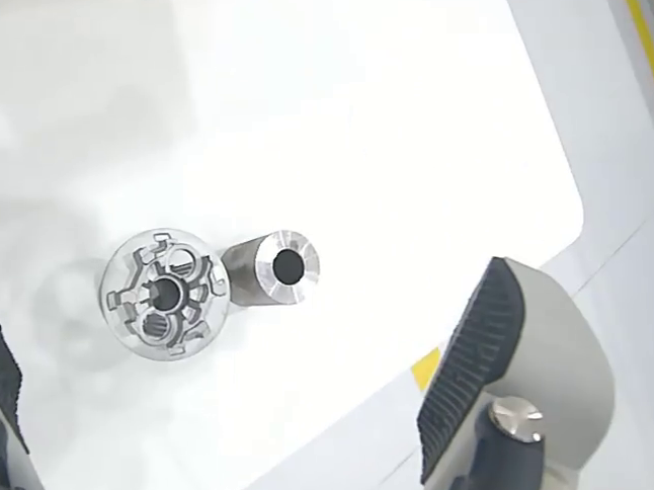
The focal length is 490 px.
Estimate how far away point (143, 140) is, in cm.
26.6
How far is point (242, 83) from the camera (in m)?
0.293
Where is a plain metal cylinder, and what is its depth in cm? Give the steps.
Location: (274, 267)
Endpoints: (265, 235), (280, 305)
Size in the image = sqrt((280 - 265)^2 + (305 - 235)^2) = 72 px
True size: about 3.6 cm
Distance = focal length * true size / size in the image = 490 * 3.6 / 72 = 24.5 cm
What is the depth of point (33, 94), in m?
0.245
